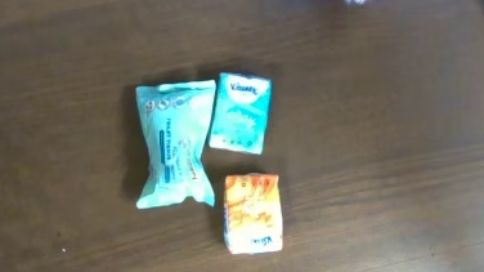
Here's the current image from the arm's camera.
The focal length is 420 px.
<question>Which direction word would mislead someone about where the pale green packet at (174, 105) is relative to the orange packet at (251, 190), right or left?
A) left
B) right</question>
<answer>B) right</answer>
<question>Which is nearer the left edge of the frame, the orange packet at (251, 190) or the pale green packet at (174, 105)?
A) the orange packet
B) the pale green packet</question>
<answer>B) the pale green packet</answer>
